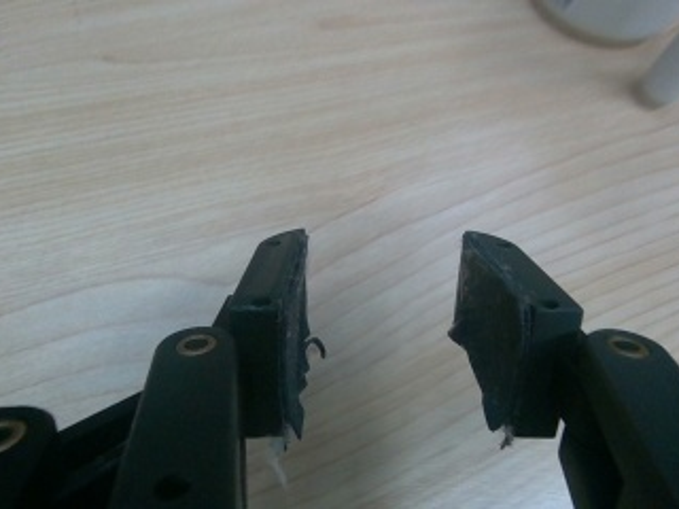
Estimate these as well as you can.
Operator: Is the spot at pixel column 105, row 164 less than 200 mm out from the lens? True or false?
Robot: true
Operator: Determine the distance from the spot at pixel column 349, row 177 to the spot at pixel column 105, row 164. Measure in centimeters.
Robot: approx. 8.4 cm
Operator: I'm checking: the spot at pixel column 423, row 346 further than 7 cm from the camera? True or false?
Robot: true
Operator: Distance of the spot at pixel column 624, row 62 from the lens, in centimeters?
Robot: approx. 21.3 cm
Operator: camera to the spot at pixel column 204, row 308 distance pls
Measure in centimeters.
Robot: approx. 13.9 cm
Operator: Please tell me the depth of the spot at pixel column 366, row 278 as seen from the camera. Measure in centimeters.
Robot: approx. 14.9 cm
